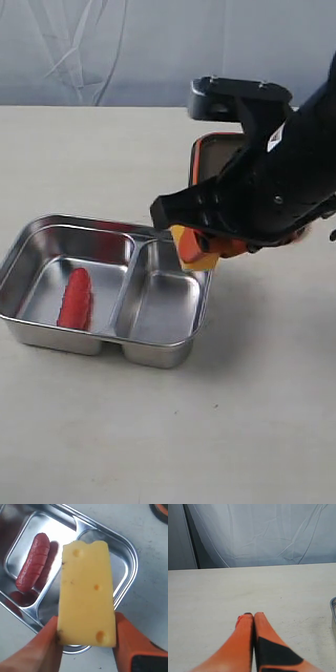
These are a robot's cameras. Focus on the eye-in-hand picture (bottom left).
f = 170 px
the yellow cheese at column 85, row 595 to the red sausage at column 33, row 562 straight line: 7.0 inches.
depth reading for the yellow cheese at column 85, row 595: 4.0 inches.
the steel lunch box at column 132, row 557 depth from viewpoint: 7.3 inches.
pixel column 147, row 643 depth (from camera): 3.1 inches.
